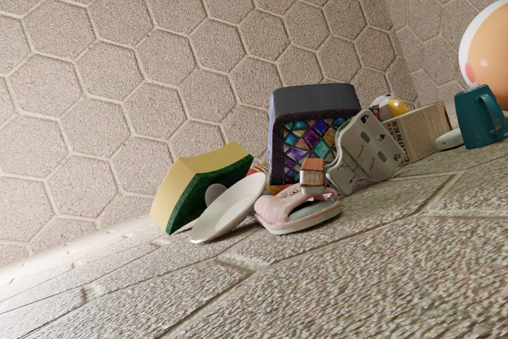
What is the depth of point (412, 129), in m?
1.06
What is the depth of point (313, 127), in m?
0.95
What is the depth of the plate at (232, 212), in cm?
96.5
